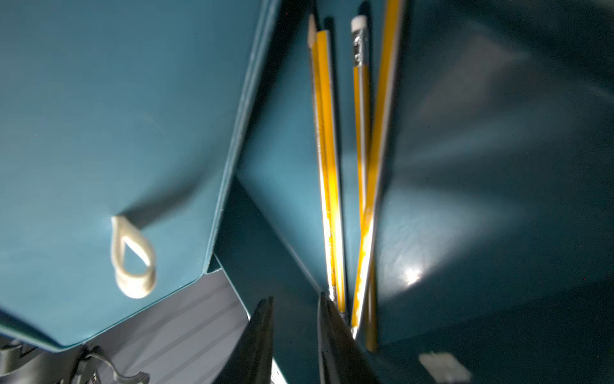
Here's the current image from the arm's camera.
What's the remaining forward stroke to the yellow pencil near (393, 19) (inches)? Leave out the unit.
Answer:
1.5
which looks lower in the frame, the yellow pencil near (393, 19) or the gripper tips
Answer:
the gripper tips
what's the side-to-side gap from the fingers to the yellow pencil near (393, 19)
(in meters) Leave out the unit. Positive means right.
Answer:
+0.036
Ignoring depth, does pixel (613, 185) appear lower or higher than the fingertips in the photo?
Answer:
higher
